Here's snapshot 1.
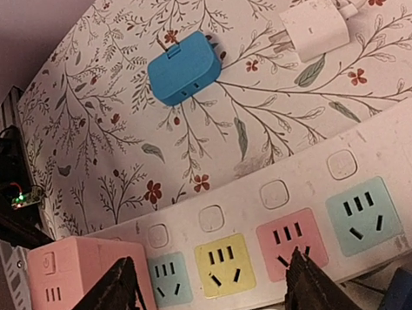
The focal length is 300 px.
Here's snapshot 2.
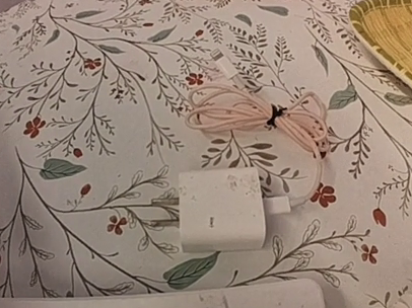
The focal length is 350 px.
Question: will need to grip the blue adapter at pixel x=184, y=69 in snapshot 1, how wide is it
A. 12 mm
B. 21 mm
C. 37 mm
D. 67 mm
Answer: D.

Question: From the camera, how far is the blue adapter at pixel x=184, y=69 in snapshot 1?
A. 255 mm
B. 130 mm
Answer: A.

